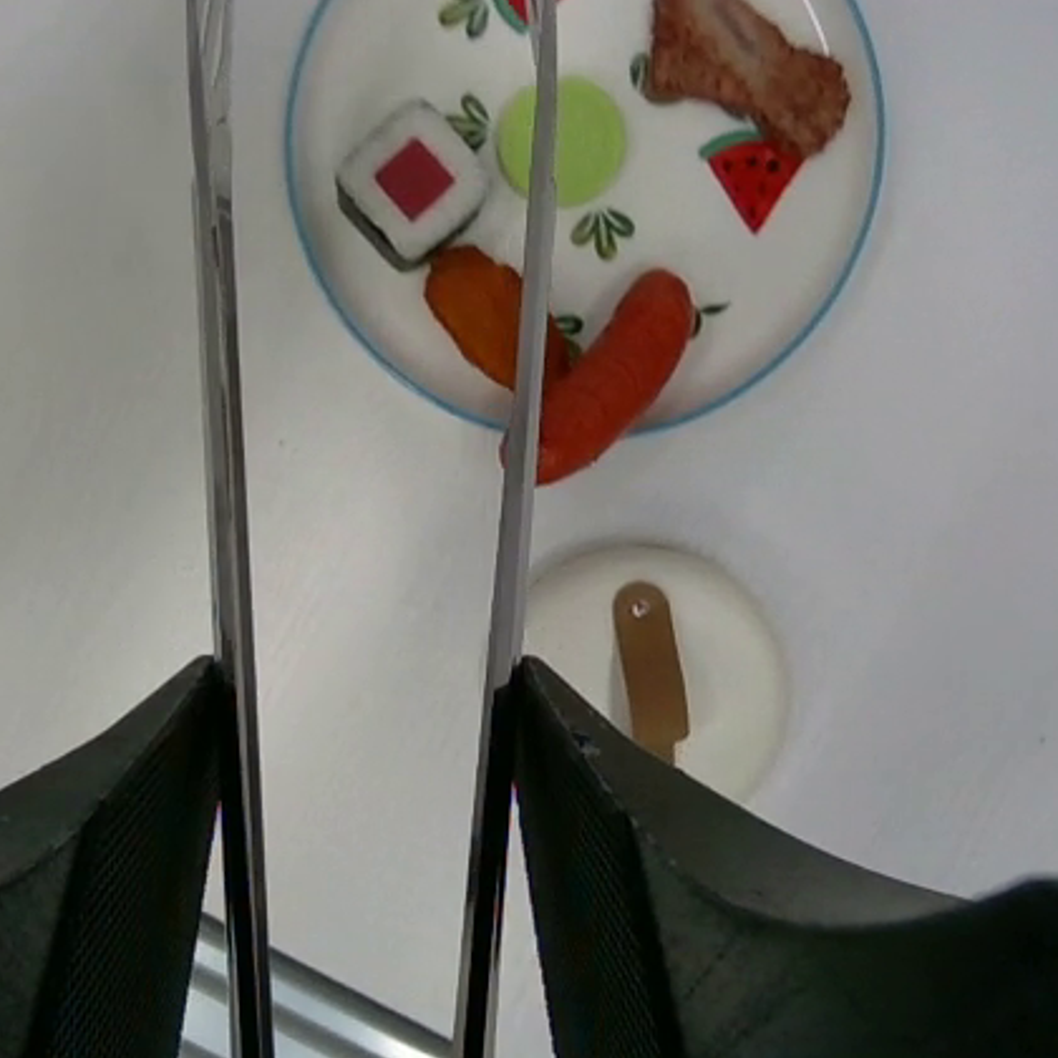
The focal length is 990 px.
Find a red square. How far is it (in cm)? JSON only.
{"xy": [414, 177], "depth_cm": 32.9}
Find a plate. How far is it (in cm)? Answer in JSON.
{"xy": [414, 18], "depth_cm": 34.8}
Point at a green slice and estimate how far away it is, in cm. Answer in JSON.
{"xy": [593, 144], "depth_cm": 34.8}
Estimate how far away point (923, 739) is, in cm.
36.4
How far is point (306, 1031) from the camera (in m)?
0.380
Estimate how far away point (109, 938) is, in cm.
8.5
